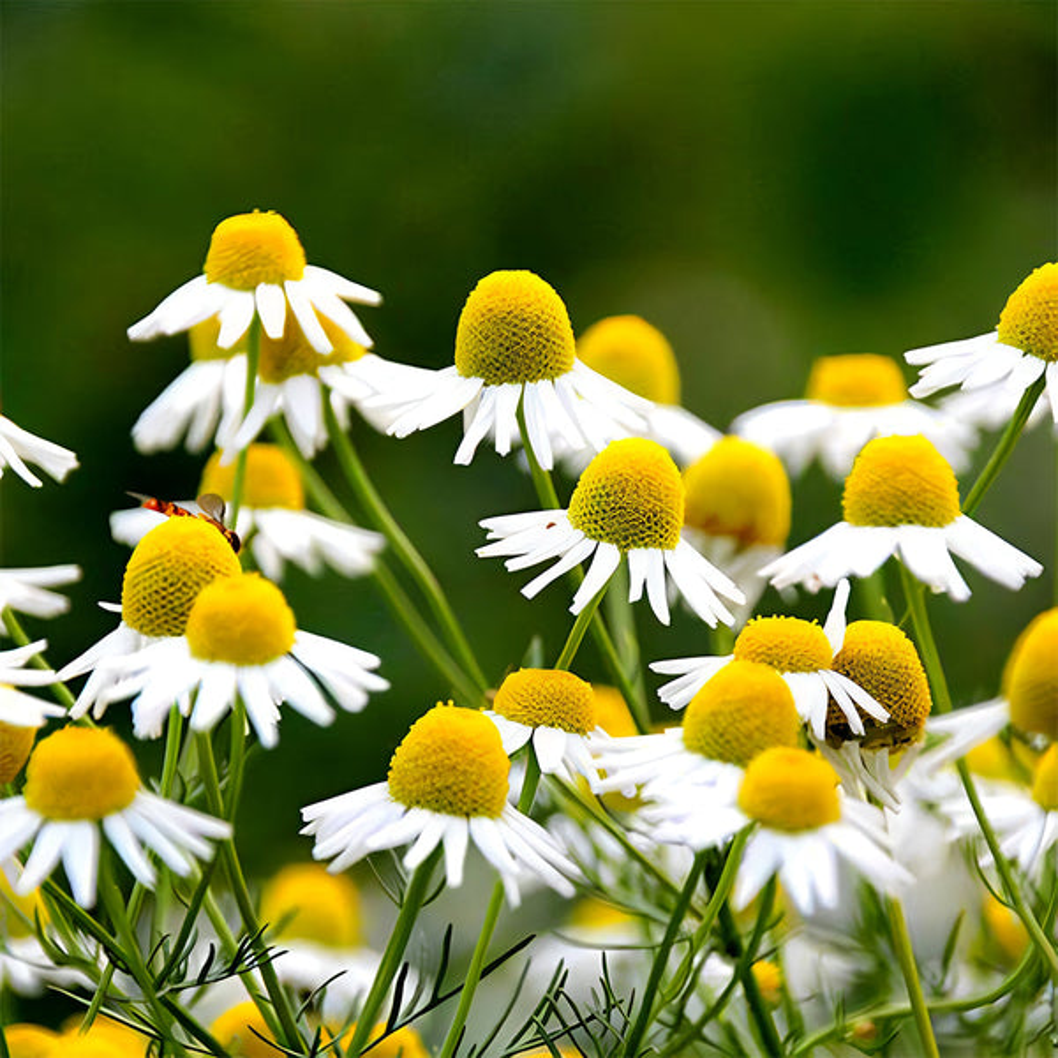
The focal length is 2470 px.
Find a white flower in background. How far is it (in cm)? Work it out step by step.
Position in the image: (903, 526)
Endpoints: (769, 565), (1041, 568)
Size in pixels = √((1041 - 769)² + (568 - 565)²) = 272 px
Actual size ≈ 2.1 cm
Depth = focal length · actual size / size in pixels = 2470 · 2.1 / 272 = 19.1 cm
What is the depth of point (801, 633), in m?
0.17
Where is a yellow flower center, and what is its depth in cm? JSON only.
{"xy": [884, 685], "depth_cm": 17.6}
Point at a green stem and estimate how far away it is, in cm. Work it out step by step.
Position in the image: (401, 545)
Endpoints: (323, 404), (485, 686)
Size in pixels = √((485 - 323)² + (686 - 404)²) = 325 px
Actual size ≈ 2.6 cm
Depth = focal length · actual size / size in pixels = 2470 · 2.6 / 325 = 19.8 cm
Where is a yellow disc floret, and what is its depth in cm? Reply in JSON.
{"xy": [901, 485], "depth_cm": 19.0}
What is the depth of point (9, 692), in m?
0.16
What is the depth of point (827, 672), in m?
0.17
